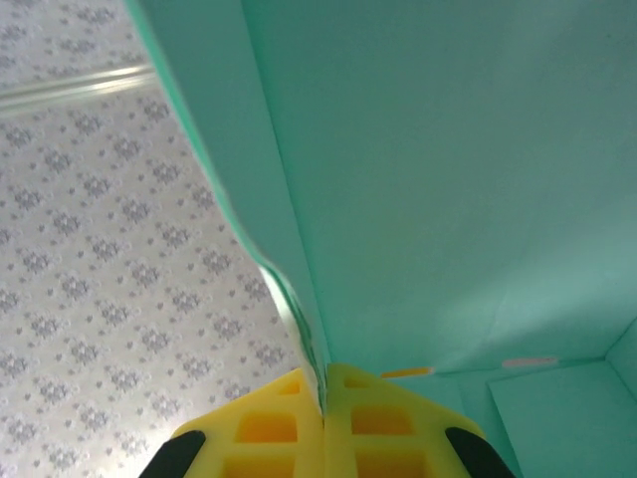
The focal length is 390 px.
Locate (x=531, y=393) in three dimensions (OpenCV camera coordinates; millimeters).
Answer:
(79, 58, 144)

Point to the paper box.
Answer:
[448, 179]

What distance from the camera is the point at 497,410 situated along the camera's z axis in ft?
0.47

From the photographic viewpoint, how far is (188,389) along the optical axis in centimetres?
66.8

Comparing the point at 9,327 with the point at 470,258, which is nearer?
the point at 470,258

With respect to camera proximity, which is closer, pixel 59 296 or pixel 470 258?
pixel 470 258

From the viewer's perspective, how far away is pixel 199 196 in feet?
2.26

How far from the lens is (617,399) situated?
0.14 metres

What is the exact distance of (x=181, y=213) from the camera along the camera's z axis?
2.255 ft

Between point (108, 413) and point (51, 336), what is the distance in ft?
0.56

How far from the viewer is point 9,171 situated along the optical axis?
0.70m

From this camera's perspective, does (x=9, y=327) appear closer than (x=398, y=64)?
No

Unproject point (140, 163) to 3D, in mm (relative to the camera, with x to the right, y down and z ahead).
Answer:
(-322, -136, 695)

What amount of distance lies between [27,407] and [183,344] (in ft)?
0.97

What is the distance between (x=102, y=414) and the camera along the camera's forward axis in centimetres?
66.9

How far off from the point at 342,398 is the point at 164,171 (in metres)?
0.70

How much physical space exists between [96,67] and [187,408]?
60.7 centimetres

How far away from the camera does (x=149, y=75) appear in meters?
0.68
